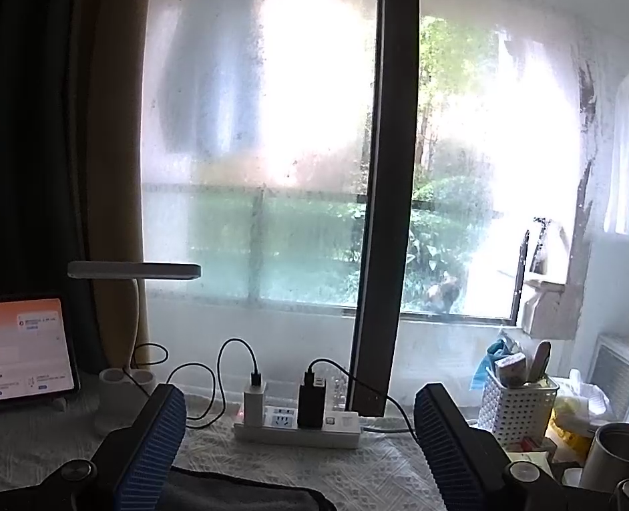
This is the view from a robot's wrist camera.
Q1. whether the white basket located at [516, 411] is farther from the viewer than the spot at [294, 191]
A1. no

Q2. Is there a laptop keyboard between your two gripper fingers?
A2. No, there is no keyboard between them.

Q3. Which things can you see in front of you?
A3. I can see a desk lamp, a lit screen, a power strip with chargers and cables, a white basket holding small items, a metal cup, a curtain and a window.

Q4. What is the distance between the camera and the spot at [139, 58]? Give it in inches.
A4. 21.5 inches

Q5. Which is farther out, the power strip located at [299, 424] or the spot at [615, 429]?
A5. the power strip located at [299, 424]

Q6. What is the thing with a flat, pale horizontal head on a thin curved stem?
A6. A desk lamp.

